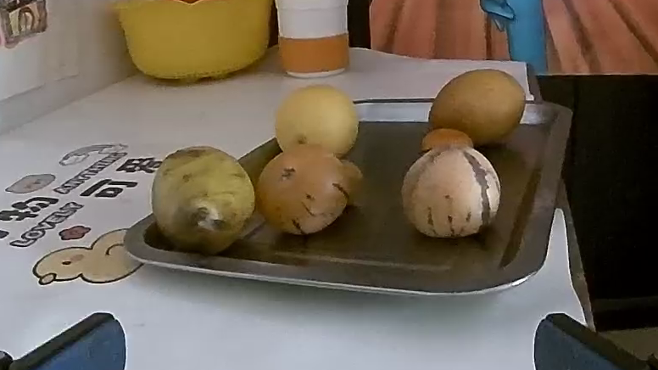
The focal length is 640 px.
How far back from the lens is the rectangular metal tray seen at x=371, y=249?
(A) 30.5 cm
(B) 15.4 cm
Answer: (A)
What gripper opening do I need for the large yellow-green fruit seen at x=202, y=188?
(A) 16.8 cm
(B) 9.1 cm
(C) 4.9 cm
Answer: (C)
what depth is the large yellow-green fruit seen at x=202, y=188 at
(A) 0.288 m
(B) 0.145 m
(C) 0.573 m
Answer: (A)
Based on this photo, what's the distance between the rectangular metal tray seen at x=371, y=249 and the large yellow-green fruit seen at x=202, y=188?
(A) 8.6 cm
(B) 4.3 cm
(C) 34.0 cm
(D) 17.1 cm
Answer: (A)
